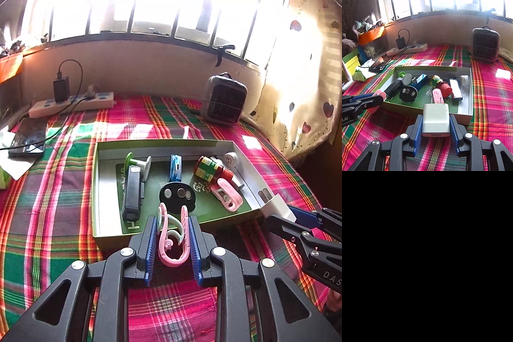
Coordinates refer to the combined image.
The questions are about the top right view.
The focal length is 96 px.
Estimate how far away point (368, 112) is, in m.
0.215
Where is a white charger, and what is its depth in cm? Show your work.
Pixel: (436, 119)
Opposite edges: (422, 120), (449, 120)
Size in pixels = 449 - 422 = 27 px
Actual size ~ 3.2 cm
Distance = focal length * actual size / size in pixels = 96 * 3.2 / 27 = 11.4 cm
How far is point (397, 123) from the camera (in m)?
0.188
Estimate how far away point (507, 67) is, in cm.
30.2
